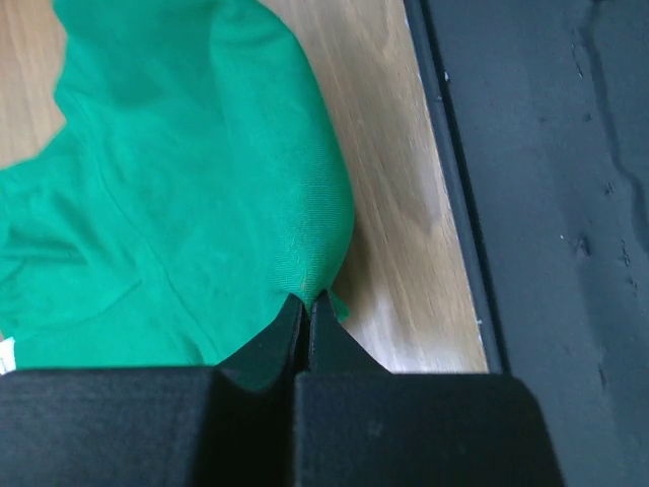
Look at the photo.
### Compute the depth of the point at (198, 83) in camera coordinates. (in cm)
Depth: 25.4 centimetres.

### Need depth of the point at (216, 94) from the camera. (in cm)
Roughly 25.0 centimetres.

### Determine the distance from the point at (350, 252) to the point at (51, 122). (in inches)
Estimated: 11.1 inches.

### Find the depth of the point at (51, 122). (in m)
0.326 metres or so.

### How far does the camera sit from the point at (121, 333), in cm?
28.0 centimetres or so.

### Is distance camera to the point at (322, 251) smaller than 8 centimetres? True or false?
false

